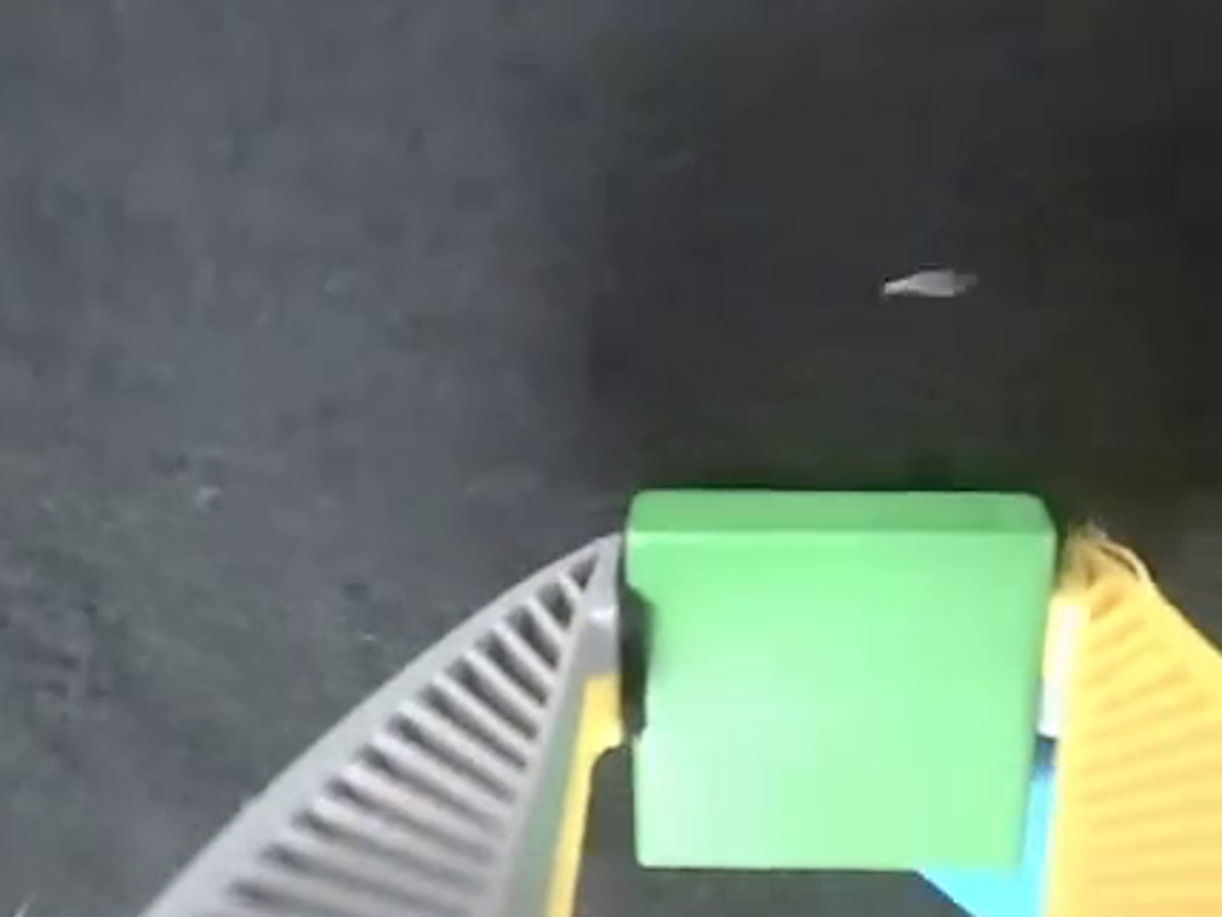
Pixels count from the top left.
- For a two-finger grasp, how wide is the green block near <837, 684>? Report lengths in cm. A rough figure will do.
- It's about 3 centimetres across.
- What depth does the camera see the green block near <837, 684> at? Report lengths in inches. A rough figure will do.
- It's about 4 inches away.
